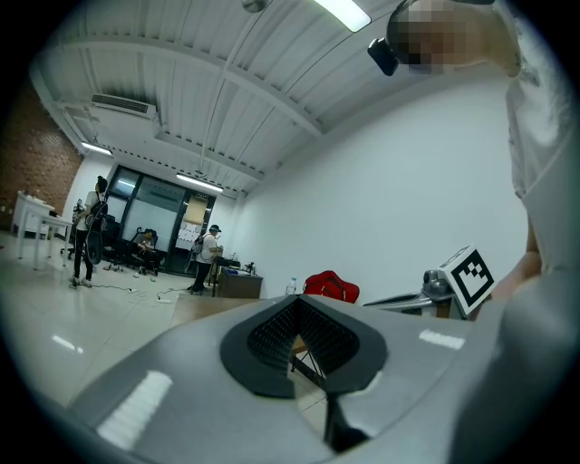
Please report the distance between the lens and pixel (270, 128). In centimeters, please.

It's about 176.8 cm away.

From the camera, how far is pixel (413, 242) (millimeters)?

About 641 mm.

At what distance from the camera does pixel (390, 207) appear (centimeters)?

Depth: 79.9 cm.

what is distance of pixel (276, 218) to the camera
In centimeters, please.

193.1 cm, roughly.

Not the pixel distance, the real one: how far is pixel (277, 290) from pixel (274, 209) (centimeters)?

I'd say 117.2 cm.

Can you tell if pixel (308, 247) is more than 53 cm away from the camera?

Yes

